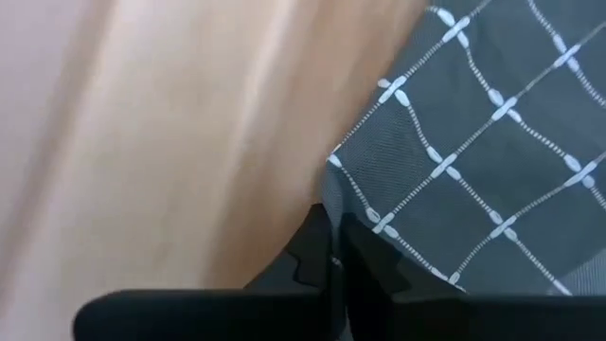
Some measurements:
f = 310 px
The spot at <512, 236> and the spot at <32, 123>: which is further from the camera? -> spot at <512, 236>
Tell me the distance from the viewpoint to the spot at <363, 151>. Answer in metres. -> 0.112
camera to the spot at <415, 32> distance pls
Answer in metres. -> 0.116
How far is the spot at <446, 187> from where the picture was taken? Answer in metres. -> 0.118
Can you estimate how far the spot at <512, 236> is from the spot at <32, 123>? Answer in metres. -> 0.169
